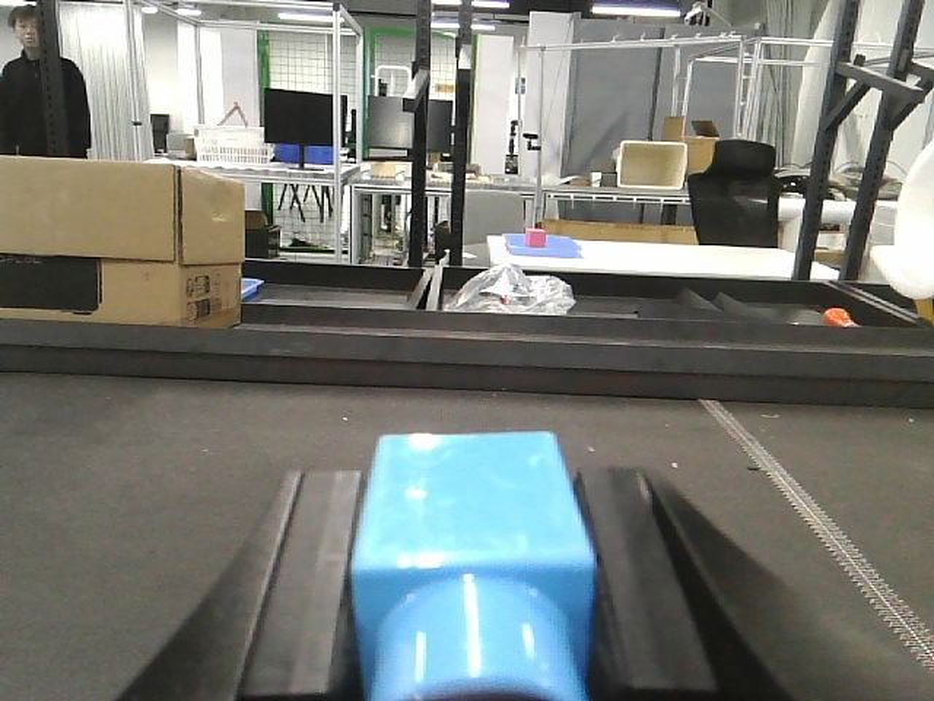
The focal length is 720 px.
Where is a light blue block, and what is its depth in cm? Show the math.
Location: (470, 520)
Edge pixels: (350, 566), (596, 566)
Span in pixels = 596 - 350 = 246 px
Actual span ~ 2.8 cm
Distance from the camera = focal length * actual span / span in pixels = 720 * 2.8 / 246 = 8.2 cm
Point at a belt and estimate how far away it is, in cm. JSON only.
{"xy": [146, 440], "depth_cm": 81.8}
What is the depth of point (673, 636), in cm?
7.9
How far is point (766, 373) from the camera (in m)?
1.004
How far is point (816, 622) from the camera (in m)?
0.079
